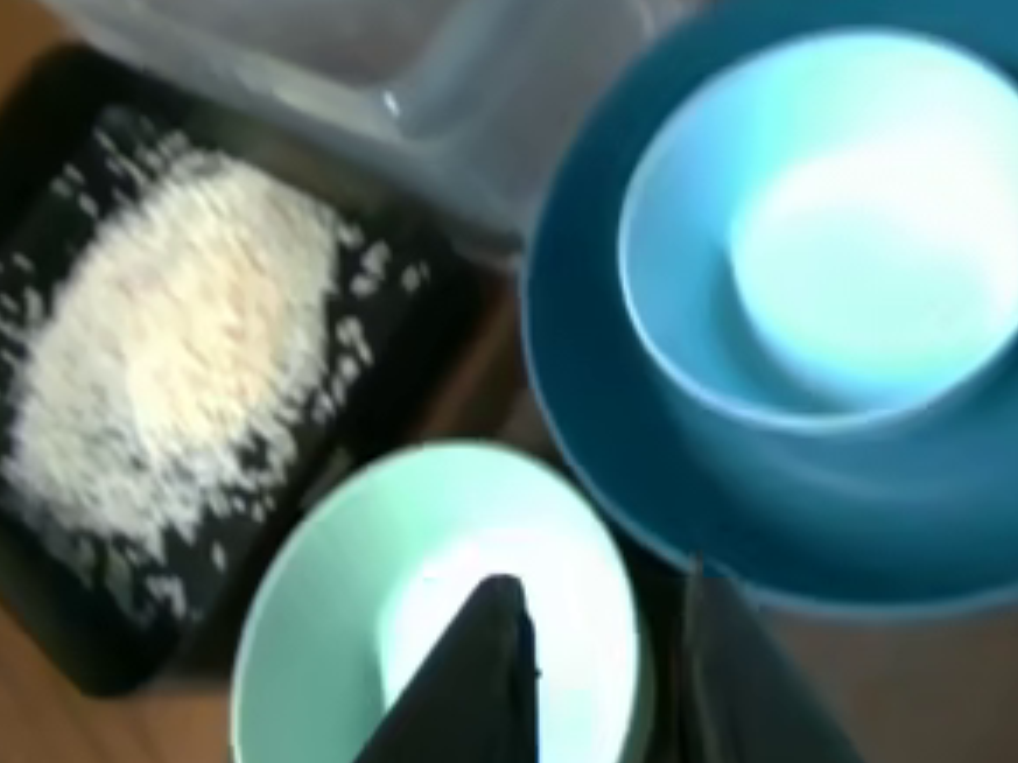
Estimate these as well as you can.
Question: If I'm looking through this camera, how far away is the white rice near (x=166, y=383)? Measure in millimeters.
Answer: 439 millimeters

